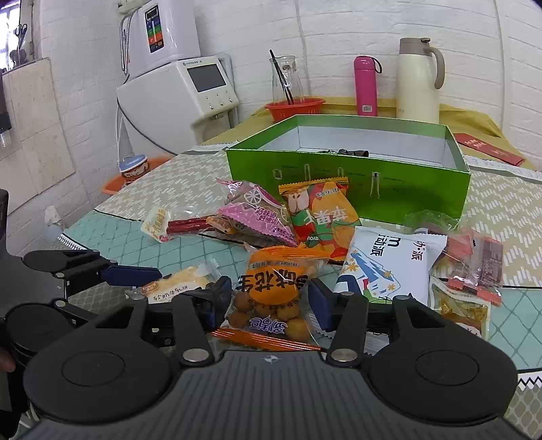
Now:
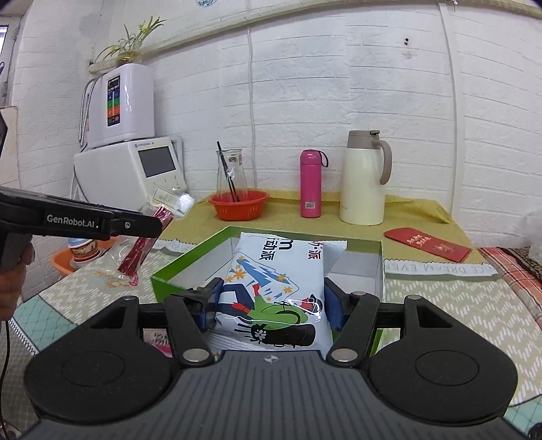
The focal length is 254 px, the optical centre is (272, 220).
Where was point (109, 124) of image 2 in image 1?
[152, 50]
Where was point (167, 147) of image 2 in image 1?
[215, 65]
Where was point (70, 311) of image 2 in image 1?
[131, 212]
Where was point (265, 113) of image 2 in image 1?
[313, 25]
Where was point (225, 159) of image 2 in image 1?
[279, 66]
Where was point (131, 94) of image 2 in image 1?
[172, 20]
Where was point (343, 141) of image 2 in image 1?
[394, 49]
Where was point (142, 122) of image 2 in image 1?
[186, 43]
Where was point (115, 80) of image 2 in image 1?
[152, 10]
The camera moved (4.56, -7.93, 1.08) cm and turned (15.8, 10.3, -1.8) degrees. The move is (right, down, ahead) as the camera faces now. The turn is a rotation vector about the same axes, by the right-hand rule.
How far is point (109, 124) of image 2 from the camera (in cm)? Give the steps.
In image 1: (152, 50)
Lens distortion: too large to triangulate
Estimated depth ≈ 71.9 cm
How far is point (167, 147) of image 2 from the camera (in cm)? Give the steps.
In image 1: (215, 65)
Lens distortion: too large to triangulate
Estimated depth ≈ 85.5 cm
